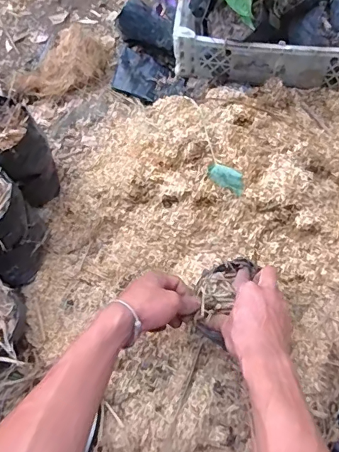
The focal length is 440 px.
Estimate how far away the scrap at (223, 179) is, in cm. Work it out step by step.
Endpoints: (208, 167), (243, 187)
True size ≈ 6.2 cm
Size in pixels = √((243 − 208)² + (187 − 167)²) = 40 px
Distance = focal length × true size / size in pixels = 440 × 6.2 / 40 = 68.2 cm
